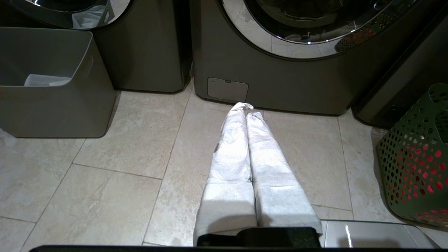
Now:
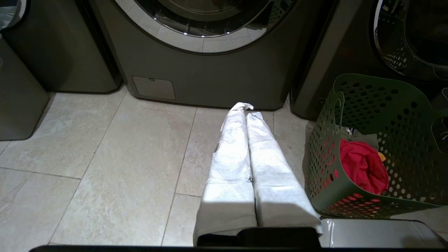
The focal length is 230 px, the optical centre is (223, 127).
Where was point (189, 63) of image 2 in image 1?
[273, 68]
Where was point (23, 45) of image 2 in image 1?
[108, 43]
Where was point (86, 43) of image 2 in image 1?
[171, 43]
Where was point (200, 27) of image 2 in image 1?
[296, 34]
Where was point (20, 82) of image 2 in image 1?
[101, 80]
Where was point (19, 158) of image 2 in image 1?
[97, 156]
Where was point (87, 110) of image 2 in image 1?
[155, 109]
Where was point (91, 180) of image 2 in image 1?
[172, 181]
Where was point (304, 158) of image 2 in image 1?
[374, 164]
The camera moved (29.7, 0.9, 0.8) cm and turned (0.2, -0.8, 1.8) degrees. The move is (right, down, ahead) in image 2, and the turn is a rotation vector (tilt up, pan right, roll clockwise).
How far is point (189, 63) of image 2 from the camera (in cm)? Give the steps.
In image 1: (273, 68)
Lens distortion: small
With the camera's turn undone = (273, 68) rotated by (-0.2, 0.8, -1.8) degrees = (274, 67)
Disparity in x = 274 - 189 = 85 px
Pixels from centre = 274 - 223 = 51 px
Depth = (focal length * move right - pixels from centre * move ahead) / disparity = (230 * 29.7 - 51 * 0.8) / 85 = (6831 - 40.8) / 85 = 6790.2 / 85 = 79.9 cm
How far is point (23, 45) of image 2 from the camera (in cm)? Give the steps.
In image 1: (108, 43)
Lens distortion: small
With the camera's turn undone = (108, 43) rotated by (-0.2, 0.8, -1.8) degrees = (110, 48)
Disparity in x = 110 - 23 = 87 px
Pixels from centre = 110 - 223 = -113 px
Depth = (focal length * move right - pixels from centre * move ahead) / disparity = (230 * 29.7 - (-113) * 0.8) / 87 = (6831 - (-90.4)) / 87 = 6921.4 / 87 = 79.6 cm
